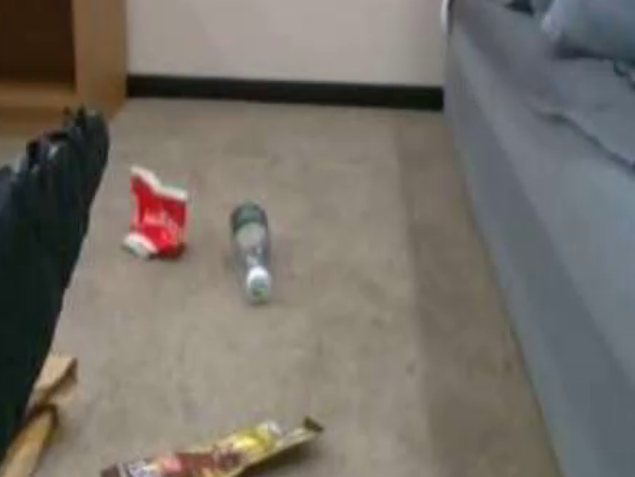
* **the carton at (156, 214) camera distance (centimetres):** 111.5
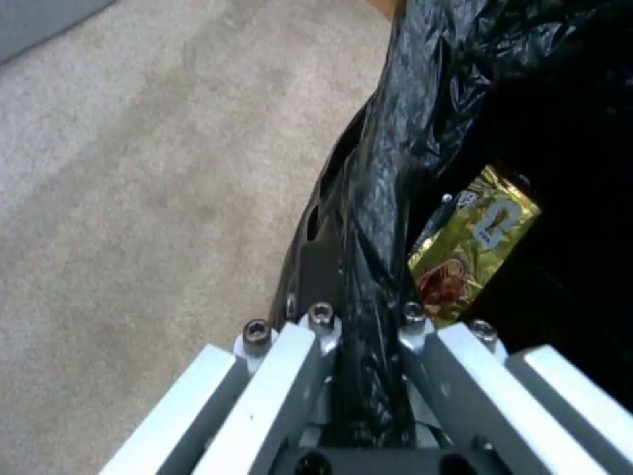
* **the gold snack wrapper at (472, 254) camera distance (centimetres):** 23.4
